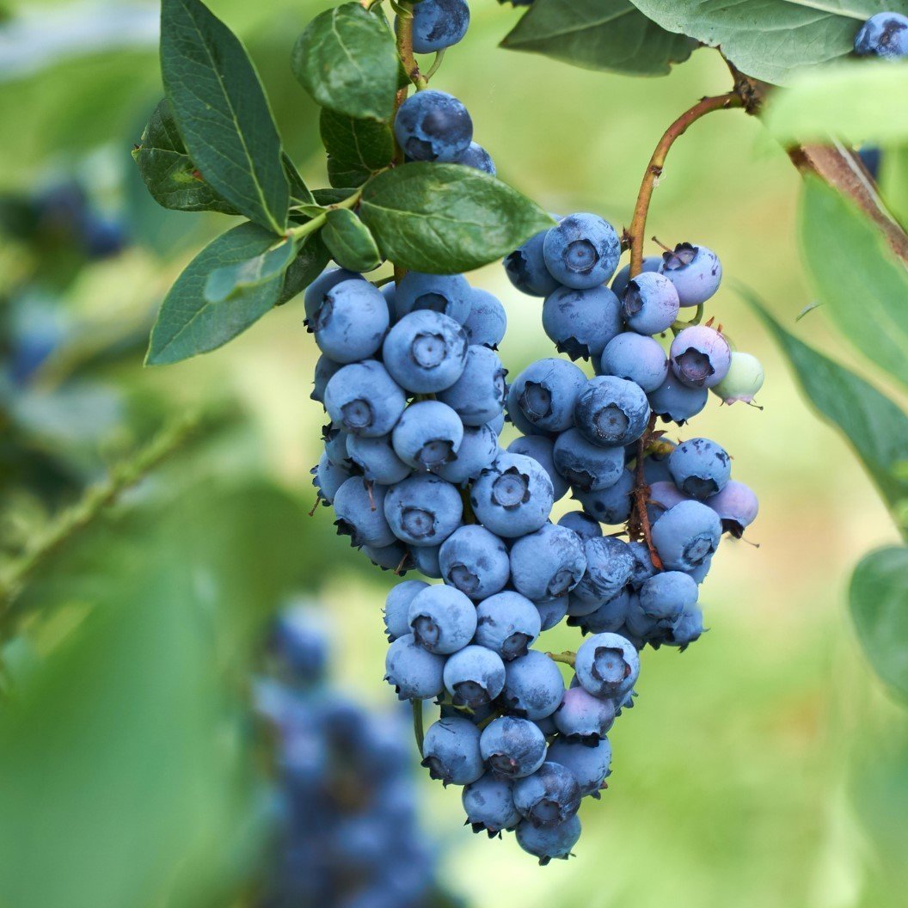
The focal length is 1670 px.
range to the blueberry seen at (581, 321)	34 cm.
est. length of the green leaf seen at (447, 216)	3 cm.
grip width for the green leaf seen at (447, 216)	2 cm.
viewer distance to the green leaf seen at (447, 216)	30 cm.
